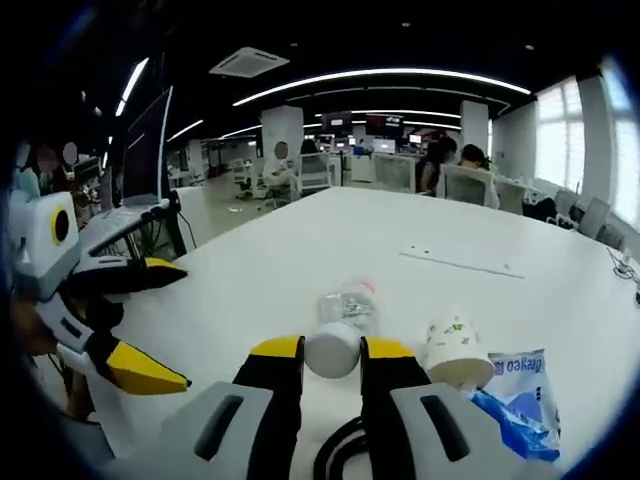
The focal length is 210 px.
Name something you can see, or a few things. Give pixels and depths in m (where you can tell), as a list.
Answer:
- paper cup [452, 350]: 0.136 m
- bottle [345, 305]
- blue packet [515, 395]

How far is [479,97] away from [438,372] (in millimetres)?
5922

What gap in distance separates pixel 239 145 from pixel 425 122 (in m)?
5.262

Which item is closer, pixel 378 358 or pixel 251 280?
pixel 378 358

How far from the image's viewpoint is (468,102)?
3676 millimetres

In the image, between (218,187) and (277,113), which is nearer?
(218,187)

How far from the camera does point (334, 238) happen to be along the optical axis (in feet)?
1.623

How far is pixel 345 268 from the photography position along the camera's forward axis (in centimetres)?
37.9

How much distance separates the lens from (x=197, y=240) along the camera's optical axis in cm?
172.2

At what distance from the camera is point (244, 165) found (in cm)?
390.9

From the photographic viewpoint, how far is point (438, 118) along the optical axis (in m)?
4.603

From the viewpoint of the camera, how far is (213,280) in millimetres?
347

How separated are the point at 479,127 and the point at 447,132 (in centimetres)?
104.1

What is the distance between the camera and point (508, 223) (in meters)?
0.572

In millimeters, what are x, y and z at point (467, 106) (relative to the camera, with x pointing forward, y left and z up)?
(3747, -3623, 3601)

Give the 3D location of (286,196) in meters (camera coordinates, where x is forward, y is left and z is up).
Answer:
(3.407, 0.713, 0.787)

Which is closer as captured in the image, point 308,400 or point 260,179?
point 308,400

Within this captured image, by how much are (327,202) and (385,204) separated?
21.9cm
